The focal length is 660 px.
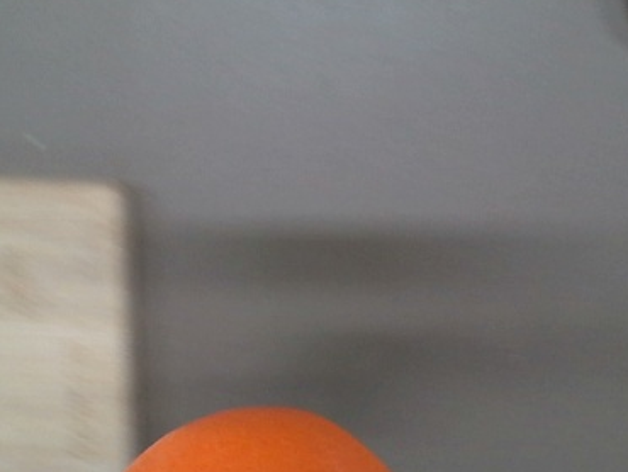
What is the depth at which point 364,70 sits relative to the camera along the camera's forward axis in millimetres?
331

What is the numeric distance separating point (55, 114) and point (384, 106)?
16.7 cm

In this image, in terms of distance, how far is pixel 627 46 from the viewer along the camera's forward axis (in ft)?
1.075

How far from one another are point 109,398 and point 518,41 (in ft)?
0.917

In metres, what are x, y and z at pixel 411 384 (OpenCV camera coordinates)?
(0.053, 0.082, 0.358)

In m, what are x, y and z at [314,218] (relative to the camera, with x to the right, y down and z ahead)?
(0.000, -0.009, 0.343)

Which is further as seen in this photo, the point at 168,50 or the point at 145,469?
the point at 168,50

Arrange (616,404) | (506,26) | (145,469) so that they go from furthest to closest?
1. (616,404)
2. (506,26)
3. (145,469)

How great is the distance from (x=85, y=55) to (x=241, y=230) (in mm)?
116

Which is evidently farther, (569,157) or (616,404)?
(616,404)

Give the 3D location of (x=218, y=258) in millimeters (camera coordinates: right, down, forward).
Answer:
(-51, 12, 348)

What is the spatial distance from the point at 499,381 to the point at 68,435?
24.0 centimetres

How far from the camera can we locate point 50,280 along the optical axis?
1.111 ft

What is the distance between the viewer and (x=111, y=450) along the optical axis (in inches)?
14.00

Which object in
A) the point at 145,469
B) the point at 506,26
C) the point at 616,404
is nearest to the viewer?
the point at 145,469

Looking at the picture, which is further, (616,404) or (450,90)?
(616,404)

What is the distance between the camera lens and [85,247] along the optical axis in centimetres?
33.6

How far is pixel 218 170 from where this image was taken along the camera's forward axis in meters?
0.340

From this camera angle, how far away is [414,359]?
0.355 meters

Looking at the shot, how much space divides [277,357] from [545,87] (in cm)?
19.5

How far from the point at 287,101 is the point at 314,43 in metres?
0.031

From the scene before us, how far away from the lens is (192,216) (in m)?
0.344

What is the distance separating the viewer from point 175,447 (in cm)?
13.8
